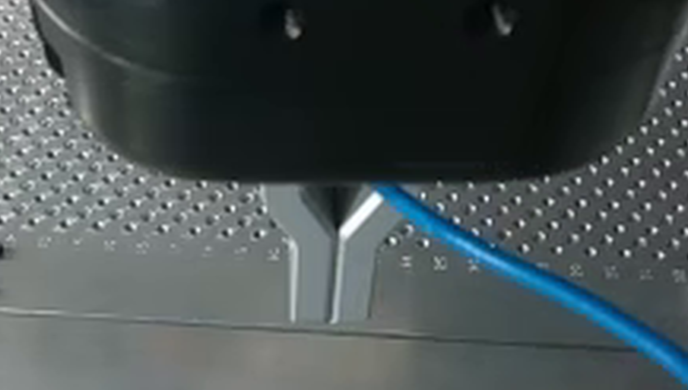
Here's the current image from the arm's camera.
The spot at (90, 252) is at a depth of 565 millimeters.
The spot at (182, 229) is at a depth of 583 millimeters.
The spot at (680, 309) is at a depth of 573 millimeters.
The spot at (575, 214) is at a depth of 619 millimeters.
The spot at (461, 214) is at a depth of 612 millimeters.
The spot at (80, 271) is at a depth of 554 millimeters.
